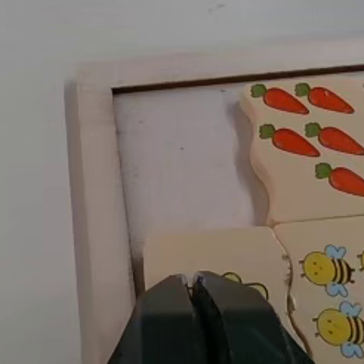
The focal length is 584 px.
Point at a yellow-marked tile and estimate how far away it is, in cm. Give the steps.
Location: (182, 252)
Edge pixels: (149, 239), (288, 286)
Size in pixels = sqrt((288 - 149)^2 + (286 - 239)^2) = 147 px
Actual size: about 2.8 cm
Depth = focal length * actual size / size in pixels = 584 * 2.8 / 147 = 11.1 cm
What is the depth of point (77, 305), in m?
0.114
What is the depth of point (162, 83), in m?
0.136
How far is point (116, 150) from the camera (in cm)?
12.8
